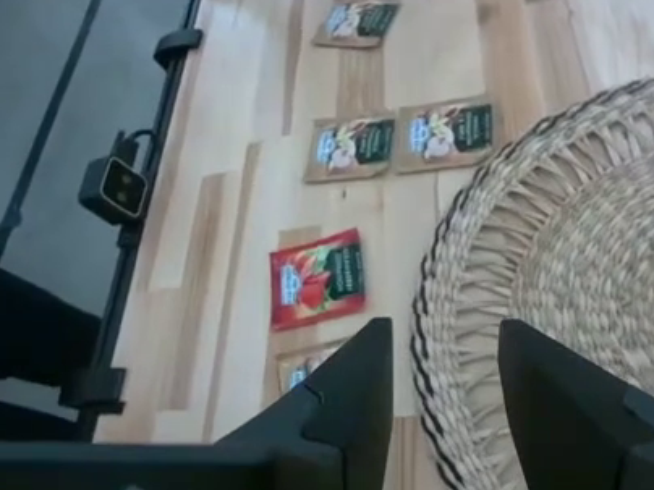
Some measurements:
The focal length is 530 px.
Input: Before grasping the red strawberry tea sachet located at (318,267), does the gripper need to go left? (Y/N)
Output: Y
Input: Project the fingertip-to-red strawberry tea sachet located at (318,267) vector onto the approach axis: how long is it?
Output: roughly 10.6 inches
